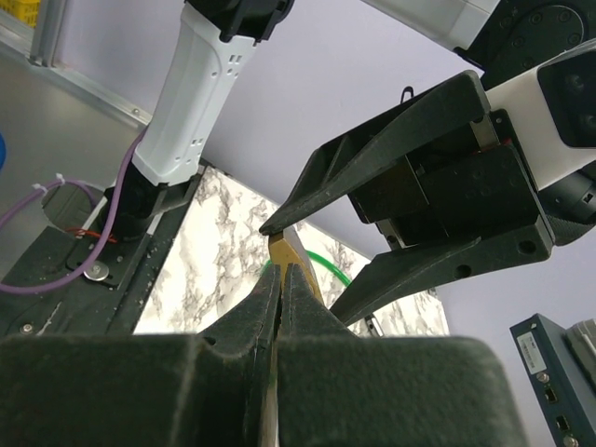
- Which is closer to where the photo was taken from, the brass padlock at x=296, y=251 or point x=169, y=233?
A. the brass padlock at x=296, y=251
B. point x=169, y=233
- A
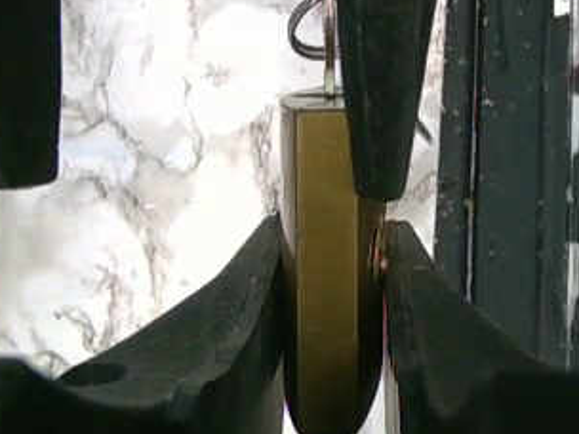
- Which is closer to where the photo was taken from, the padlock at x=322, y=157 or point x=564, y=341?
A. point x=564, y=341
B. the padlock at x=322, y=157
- B
